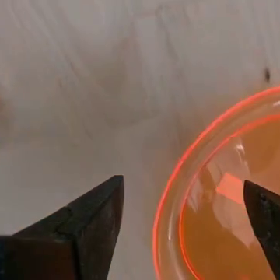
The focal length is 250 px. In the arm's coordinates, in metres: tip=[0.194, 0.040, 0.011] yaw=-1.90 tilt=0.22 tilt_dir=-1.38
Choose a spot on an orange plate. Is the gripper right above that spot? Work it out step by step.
Orange plate: at (279, 187)
Spot straight below the gripper: (166, 163)
Error right in the picture ≈ 0.069 m
Error up in the picture ≈ -0.019 m
Picture right, in the arm's axes = (cos(yaw), sin(yaw)) = (cos(-1.90), sin(-1.90)) = (-0.323, -0.946)
Picture up, in the arm's axes = (-sin(yaw), cos(yaw)) = (0.946, -0.323)
Move = error right × picture right + error up × picture up = 0.069 × (-0.323, -0.946) + (-0.019) × (0.946, -0.323) = (-0.040, -0.059) m
Goal = tip + move = (0.194, 0.040) + (-0.040, -0.059) = (0.154, -0.019) m
Length of the move = √((-0.040)² + (-0.059)²) = 0.071 m
Lined up (within 0.02 m)? 0.071 ≥ 0.02, so no
